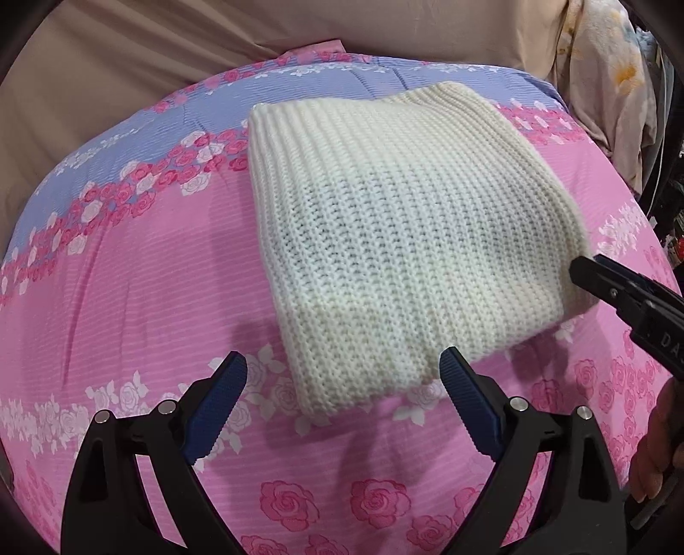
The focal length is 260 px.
i need the depth for the spot at (x=172, y=262)

7.2 inches

closer one? the spot at (x=367, y=451) / the spot at (x=558, y=326)

The spot at (x=367, y=451)

Between the spot at (x=261, y=117) and the spot at (x=293, y=158), which is nearer the lens?

The spot at (x=293, y=158)

Report the point-to-point distance between the spot at (x=261, y=117) and the spot at (x=293, y=158).

2.9 inches

Please tell me the depth of the spot at (x=341, y=314) as seen from the camera.

4.8 inches

What depth would a depth sensor at the camera report for the spot at (x=454, y=140)?

6.1 inches

distance the spot at (x=367, y=451) and the spot at (x=172, y=262)

7.8 inches

